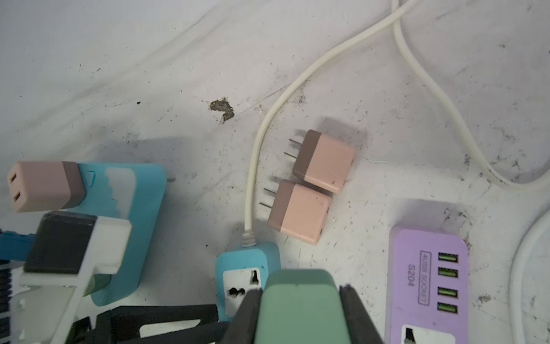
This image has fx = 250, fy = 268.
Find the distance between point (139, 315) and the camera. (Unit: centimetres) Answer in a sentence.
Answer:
From the viewpoint of this photo, point (139, 315) is 21.5 centimetres away.
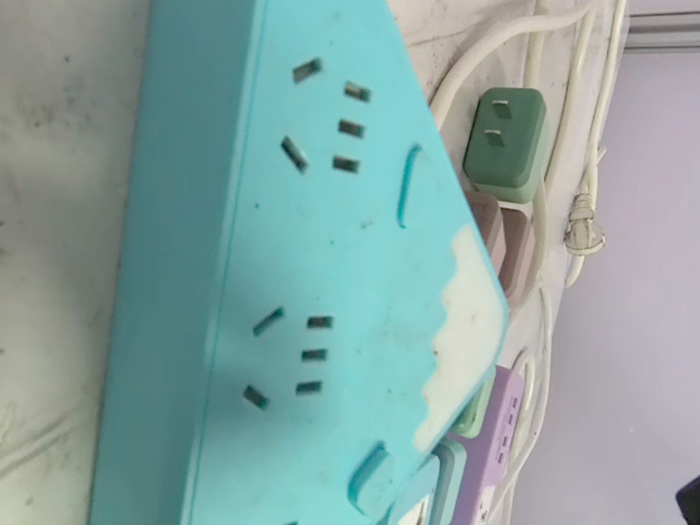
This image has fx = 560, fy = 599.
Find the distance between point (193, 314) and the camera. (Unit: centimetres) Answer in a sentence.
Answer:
From the viewpoint of this photo, point (193, 314) is 9.2 centimetres away.
